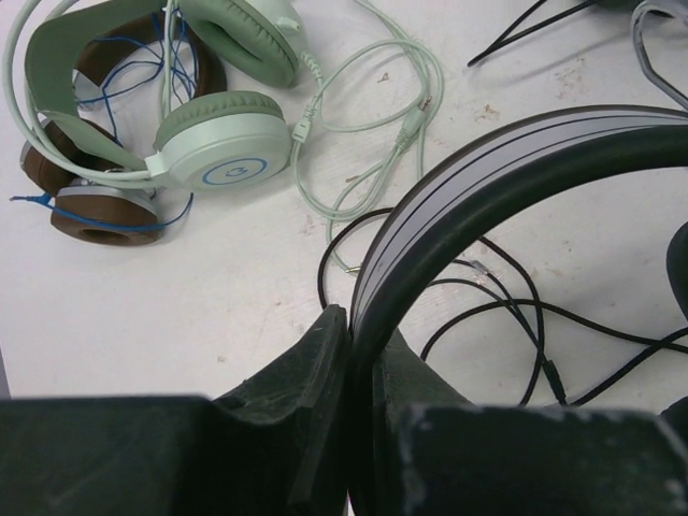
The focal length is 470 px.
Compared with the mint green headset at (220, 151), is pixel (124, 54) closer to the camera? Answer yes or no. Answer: No.
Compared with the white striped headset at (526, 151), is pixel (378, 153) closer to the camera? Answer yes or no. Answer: No.
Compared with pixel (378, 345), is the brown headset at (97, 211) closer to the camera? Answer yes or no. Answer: No.
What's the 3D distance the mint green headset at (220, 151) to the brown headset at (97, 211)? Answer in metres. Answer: 0.126 m.
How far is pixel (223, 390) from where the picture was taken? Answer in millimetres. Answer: 412 mm.
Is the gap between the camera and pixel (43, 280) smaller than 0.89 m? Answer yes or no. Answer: Yes.
